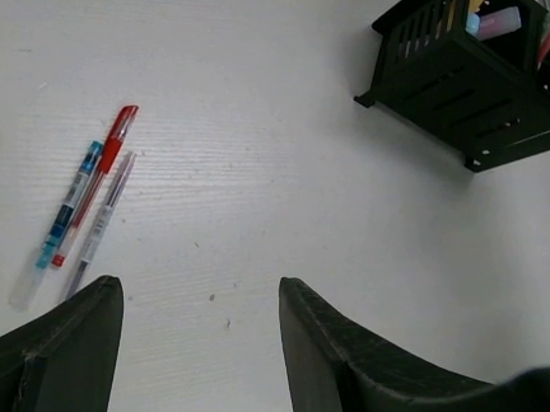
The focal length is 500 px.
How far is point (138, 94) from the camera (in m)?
0.428
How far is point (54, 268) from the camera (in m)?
0.377
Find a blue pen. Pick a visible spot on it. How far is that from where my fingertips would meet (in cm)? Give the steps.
Where the fingertips would meet: pixel (199, 286), depth ≈ 14.9 cm
Blue pen: pixel (24, 291), depth ≈ 36.6 cm
Ahead = object depth − fingertip depth = 36.6 − 14.9 = 21.7 cm
Right of the fingertips ≈ -13.7 cm
Down from the fingertips ≈ 2.8 cm
Total distance = √(ahead² + right² + down²) = √(21.7² + (-13.7)² + 2.8²) = 25.8 cm
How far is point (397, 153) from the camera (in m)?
0.541
